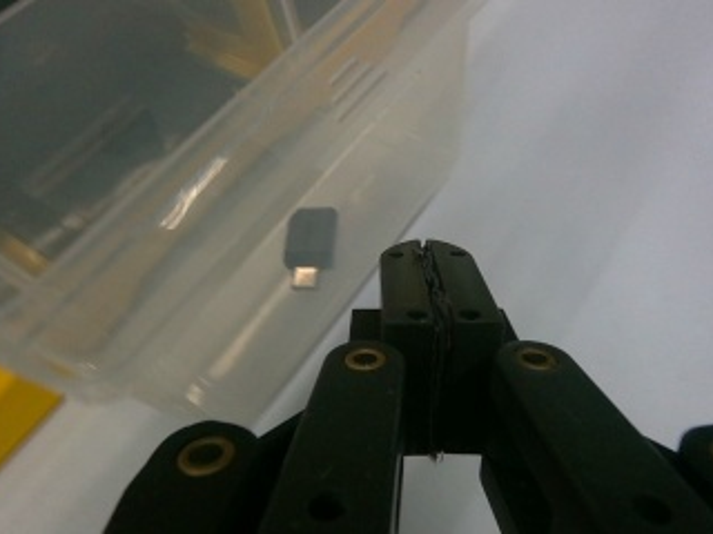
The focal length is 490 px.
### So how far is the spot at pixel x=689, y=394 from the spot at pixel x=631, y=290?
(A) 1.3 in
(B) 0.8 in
A

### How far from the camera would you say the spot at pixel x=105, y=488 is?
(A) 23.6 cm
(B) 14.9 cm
B

